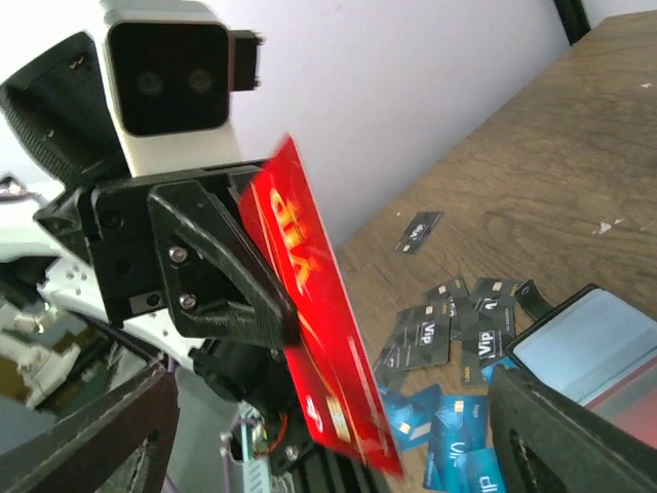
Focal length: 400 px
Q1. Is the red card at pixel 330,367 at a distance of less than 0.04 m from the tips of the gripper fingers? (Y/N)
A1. Y

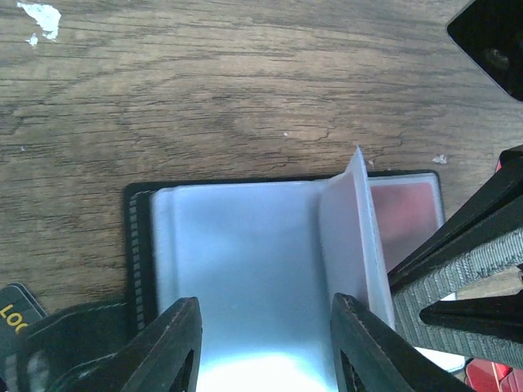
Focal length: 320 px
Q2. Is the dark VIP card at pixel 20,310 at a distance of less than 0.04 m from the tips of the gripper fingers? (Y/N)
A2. N

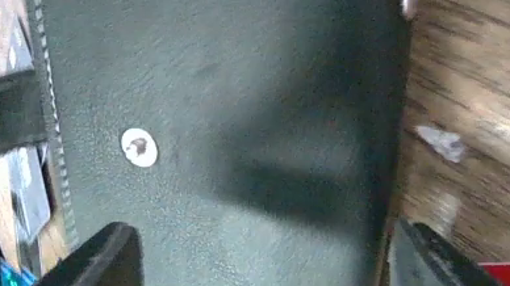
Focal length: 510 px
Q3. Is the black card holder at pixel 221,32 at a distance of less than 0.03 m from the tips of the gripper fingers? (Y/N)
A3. N

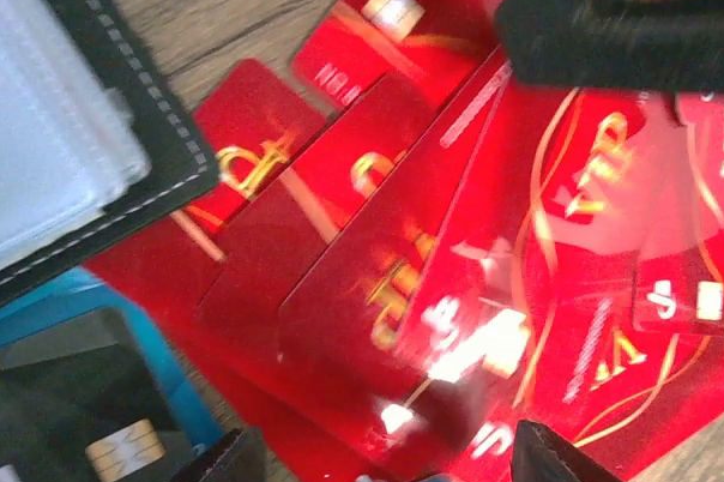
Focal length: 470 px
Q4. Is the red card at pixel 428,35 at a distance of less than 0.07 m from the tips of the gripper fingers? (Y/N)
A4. N

